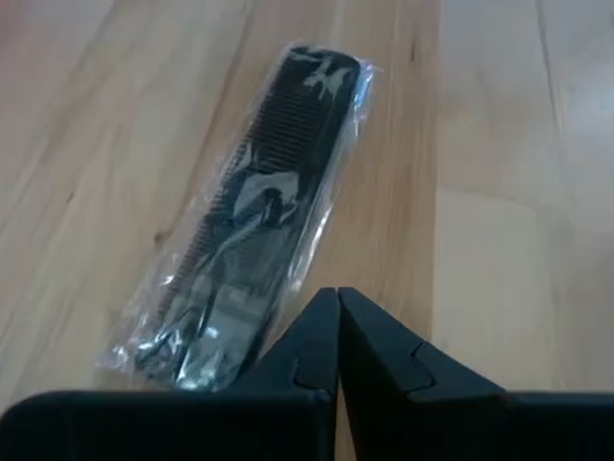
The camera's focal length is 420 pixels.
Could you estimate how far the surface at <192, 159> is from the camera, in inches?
5.2 inches
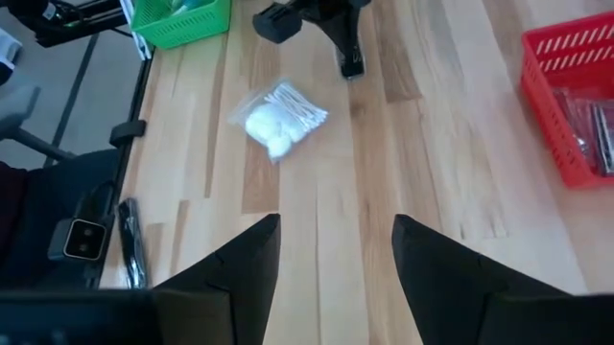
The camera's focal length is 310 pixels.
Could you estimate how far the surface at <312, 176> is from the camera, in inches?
13.9 inches
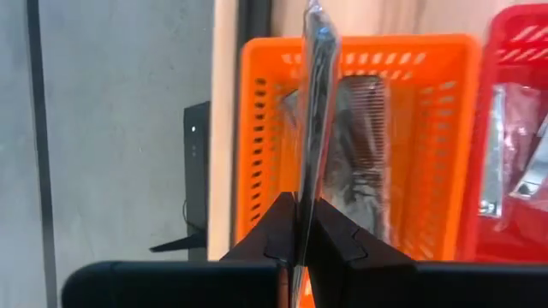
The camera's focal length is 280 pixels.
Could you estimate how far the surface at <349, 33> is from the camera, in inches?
7.2 inches
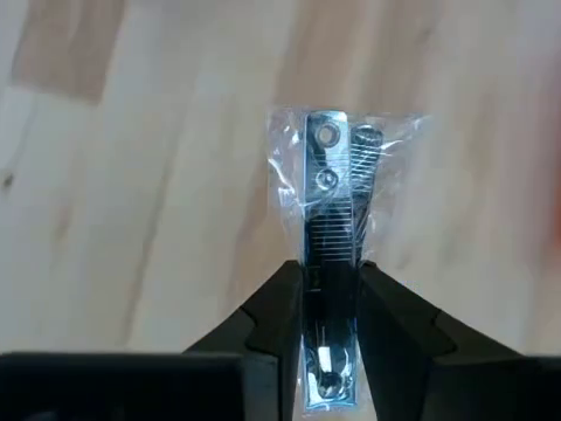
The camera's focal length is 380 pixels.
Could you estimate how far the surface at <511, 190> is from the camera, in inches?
8.6 inches
